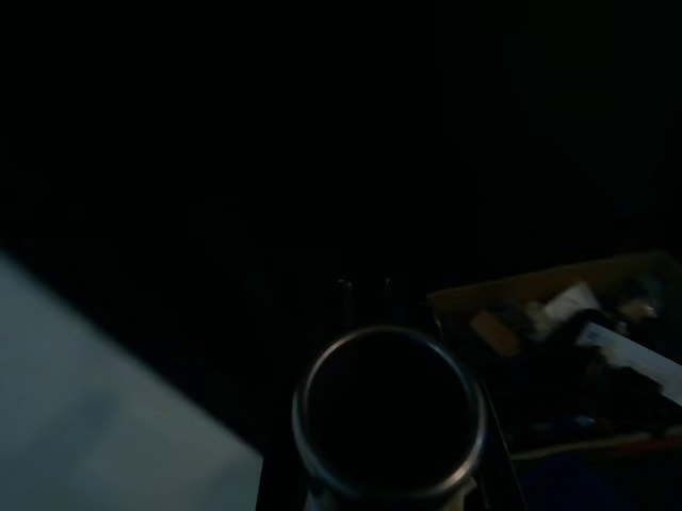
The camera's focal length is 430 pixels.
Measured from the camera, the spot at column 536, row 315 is 0.613 metres away.
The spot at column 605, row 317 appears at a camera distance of 0.597 metres.
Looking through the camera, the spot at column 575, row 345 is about 0.576 metres away.
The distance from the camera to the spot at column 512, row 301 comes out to 0.635 metres.
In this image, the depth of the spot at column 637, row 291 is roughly 0.632 metres.
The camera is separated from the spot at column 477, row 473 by 0.069 metres.
